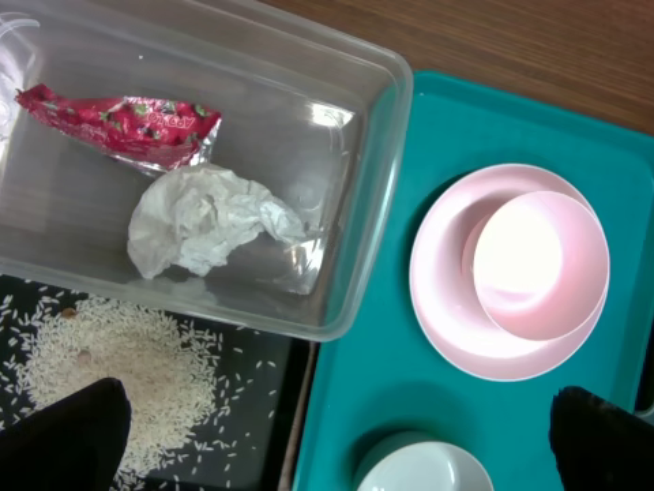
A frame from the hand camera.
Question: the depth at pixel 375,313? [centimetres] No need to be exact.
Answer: Approximately 38cm.

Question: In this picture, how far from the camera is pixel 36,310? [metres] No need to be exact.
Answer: The camera is 0.34m from pixel 36,310.

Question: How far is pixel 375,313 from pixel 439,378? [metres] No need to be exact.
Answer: Straight line: 0.08m.

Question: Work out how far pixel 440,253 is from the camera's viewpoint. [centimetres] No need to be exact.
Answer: Roughly 38cm from the viewpoint.

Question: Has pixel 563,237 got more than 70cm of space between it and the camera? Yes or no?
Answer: no

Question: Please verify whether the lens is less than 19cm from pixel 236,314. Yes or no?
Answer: no

